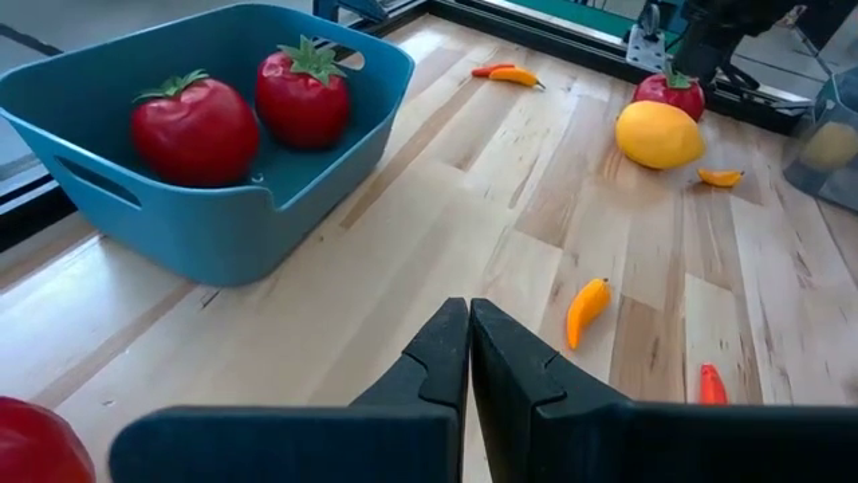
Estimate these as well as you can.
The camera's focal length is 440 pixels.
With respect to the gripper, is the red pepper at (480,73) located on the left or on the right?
I'd say right.
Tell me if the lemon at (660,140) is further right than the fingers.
Yes
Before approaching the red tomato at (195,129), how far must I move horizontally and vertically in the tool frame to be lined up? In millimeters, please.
Move the gripper 142 millimeters to the left and 34 millimeters up.
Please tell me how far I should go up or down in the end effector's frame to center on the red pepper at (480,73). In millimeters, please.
The up/down offset of the red pepper at (480,73) from the tool axis, in the tool frame, is 71 millimeters up.
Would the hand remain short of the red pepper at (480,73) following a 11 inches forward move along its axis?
Yes
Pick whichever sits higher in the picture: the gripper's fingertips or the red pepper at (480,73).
In the picture, the red pepper at (480,73) appears higher than the gripper's fingertips.
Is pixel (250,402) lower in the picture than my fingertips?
Yes.
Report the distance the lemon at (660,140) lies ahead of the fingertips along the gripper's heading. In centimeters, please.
The lemon at (660,140) is 29.7 centimeters ahead.
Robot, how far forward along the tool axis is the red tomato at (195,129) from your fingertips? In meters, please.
0.149 meters in the pointing direction.
